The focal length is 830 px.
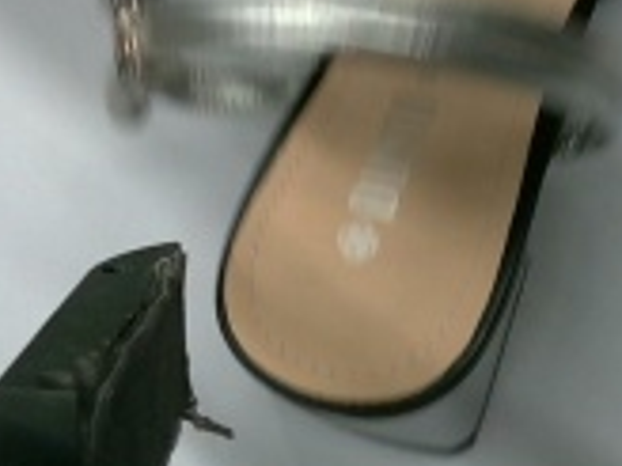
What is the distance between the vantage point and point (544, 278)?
0.194 m

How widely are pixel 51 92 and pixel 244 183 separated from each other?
0.064 m

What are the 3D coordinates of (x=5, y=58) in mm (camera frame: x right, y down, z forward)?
(-87, -50, 239)

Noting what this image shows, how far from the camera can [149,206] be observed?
0.216 meters

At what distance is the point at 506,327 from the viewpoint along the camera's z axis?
190 mm

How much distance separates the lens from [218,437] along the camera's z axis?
19.3 centimetres

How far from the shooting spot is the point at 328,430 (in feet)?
0.622

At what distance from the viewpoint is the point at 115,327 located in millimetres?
78

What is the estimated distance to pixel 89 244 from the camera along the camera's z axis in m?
0.215

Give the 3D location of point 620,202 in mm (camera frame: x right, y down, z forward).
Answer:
(75, -7, 197)

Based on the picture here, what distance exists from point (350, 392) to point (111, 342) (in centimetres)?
7.6

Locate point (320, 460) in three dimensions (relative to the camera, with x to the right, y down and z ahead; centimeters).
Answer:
(0.2, 5.2, 18.7)

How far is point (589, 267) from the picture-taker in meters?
0.193

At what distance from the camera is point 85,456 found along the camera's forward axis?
2.67 inches

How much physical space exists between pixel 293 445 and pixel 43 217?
90 mm

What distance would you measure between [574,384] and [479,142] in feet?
0.210
